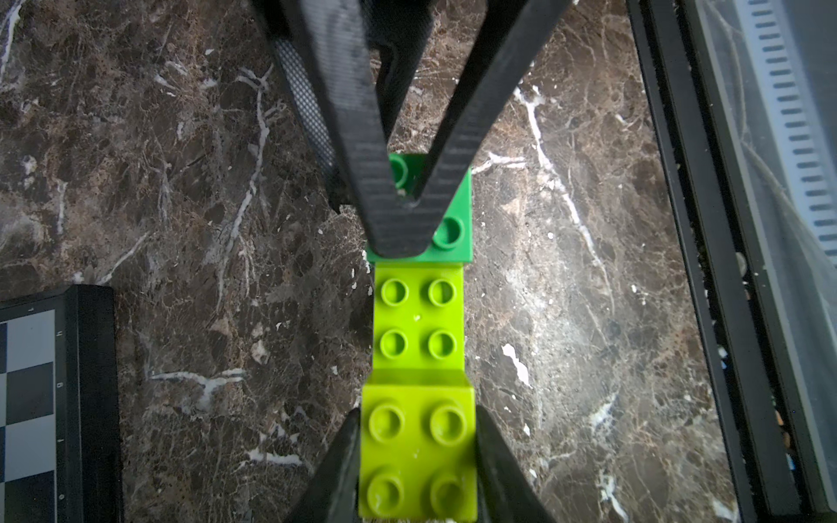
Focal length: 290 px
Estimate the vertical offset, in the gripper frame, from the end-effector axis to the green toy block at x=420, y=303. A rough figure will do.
0.03 meters up.
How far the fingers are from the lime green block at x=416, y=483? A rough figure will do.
~0.02 meters.
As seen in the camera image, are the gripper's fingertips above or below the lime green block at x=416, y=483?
Above.
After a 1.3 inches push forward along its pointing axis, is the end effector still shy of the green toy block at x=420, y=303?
No.
